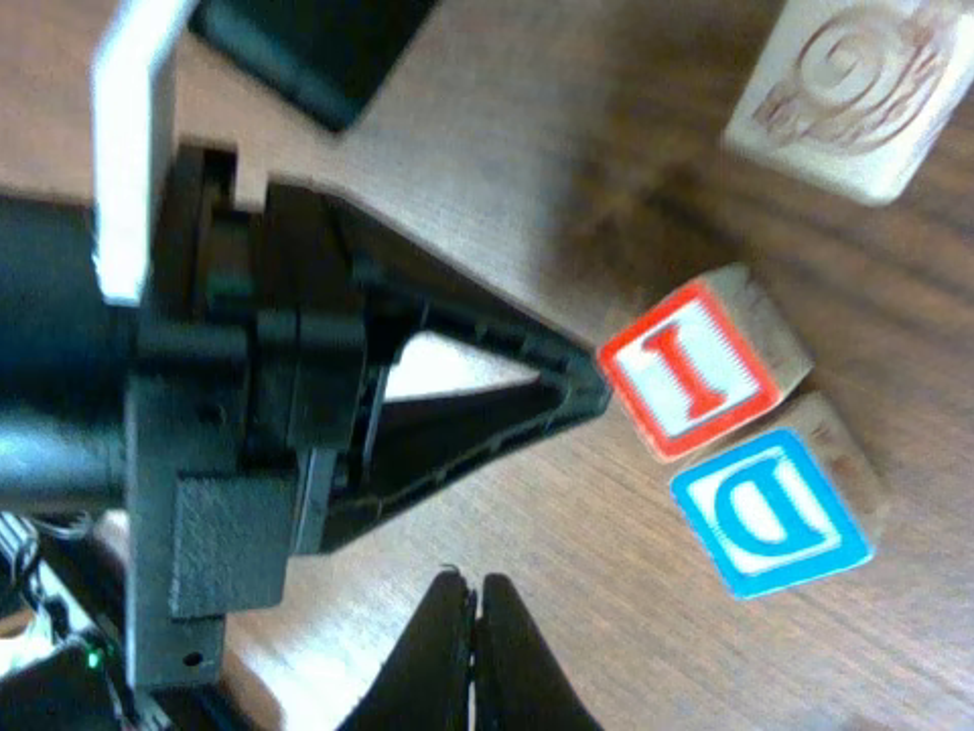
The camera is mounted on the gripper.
A horizontal line sweeps up the photo from the bottom edge. Which of the blue-lettered cube located at <770, 522> or the red-lettered pale wooden cube located at <699, 370> does it touch first? -> The blue-lettered cube.
Which of the blue-lettered cube located at <770, 522> or the red-lettered pale wooden cube located at <699, 370> would a wiper moving upward from the image's bottom border reach sooner? -> The blue-lettered cube.
Measuring sideways from the red-lettered pale wooden cube located at <699, 370>, which edge of the frame, left or right, could a ruler reach only in the longest distance? -> Left.
